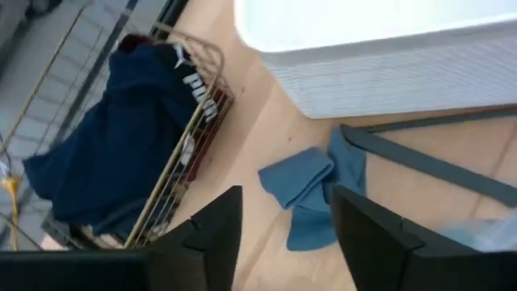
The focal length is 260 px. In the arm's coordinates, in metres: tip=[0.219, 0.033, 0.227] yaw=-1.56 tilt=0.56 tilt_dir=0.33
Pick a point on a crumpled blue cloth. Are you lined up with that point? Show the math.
Crumpled blue cloth: pixel (311, 190)
Spot straight below the gripper: (303, 194)
Gap right in the picture ≈ 0.009 m
Gap up in the picture ≈ 0.004 m
Picture right, in the arm's axes = (cos(yaw), sin(yaw)) = (cos(-1.56), sin(-1.56)) = (0.011, -1.000)
Picture up, in the arm's axes = (-sin(yaw), cos(yaw)) = (1.000, 0.011)
Move = gap right × picture right + gap up × picture up = 0.009 × (0.011, -1.000) + 0.004 × (1.000, 0.011) = (0.004, -0.009) m
New position = tip + move = (0.219, 0.033) + (0.004, -0.009) = (0.223, 0.024) m
Distance to move = √(0.004² + (-0.009)²) = 0.010 m
Lined up (within 0.02 m)? 0.010 < 0.02, so yes
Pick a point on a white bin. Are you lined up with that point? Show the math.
White bin: pixel (388, 56)
Spot straight below the gripper: (303, 194)
Gap right in the picture ≈ 0.060 m
Gap up in the picture ≈ 0.081 m
Picture right, in the arm's axes = (cos(yaw), sin(yaw)) = (cos(-1.56), sin(-1.56)) = (0.011, -1.000)
Picture up, in the arm's axes = (-sin(yaw), cos(yaw)) = (1.000, 0.011)
Move = gap right × picture right + gap up × picture up = 0.060 × (0.011, -1.000) + 0.081 × (1.000, 0.011) = (0.082, -0.059) m
New position = tip + move = (0.219, 0.033) + (0.082, -0.059) = (0.301, -0.026) m
Distance to move = √(0.082² + (-0.059)²) = 0.101 m
Lined up (within 0.02 m)? 0.101 ≥ 0.02, so no
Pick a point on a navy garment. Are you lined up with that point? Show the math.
Navy garment: pixel (113, 153)
Spot straight below the gripper: (303, 194)
Gap right in the picture ≈ -0.202 m
Gap up in the picture ≈ 0.043 m
Picture right, in the arm's axes = (cos(yaw), sin(yaw)) = (cos(-1.56), sin(-1.56)) = (0.011, -1.000)
Picture up, in the arm's axes = (-sin(yaw), cos(yaw)) = (1.000, 0.011)
Move = gap right × picture right + gap up × picture up = -0.202 × (0.011, -1.000) + 0.043 × (1.000, 0.011) = (0.041, 0.202) m
New position = tip + move = (0.219, 0.033) + (0.041, 0.202) = (0.260, 0.235) m
Distance to move = √(0.041² + 0.202²) = 0.206 m
Lined up (within 0.02 m)? 0.206 ≥ 0.02, so no
